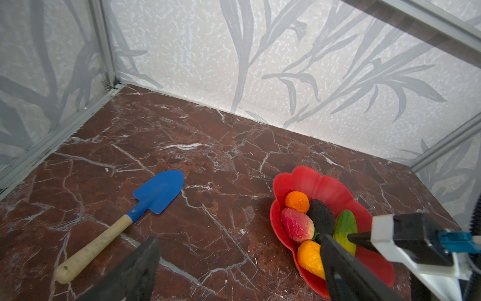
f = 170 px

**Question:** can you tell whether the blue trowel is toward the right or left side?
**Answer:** left

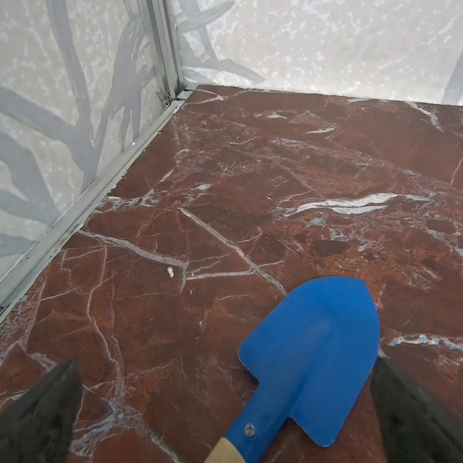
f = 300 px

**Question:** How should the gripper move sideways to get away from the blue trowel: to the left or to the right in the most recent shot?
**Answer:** left

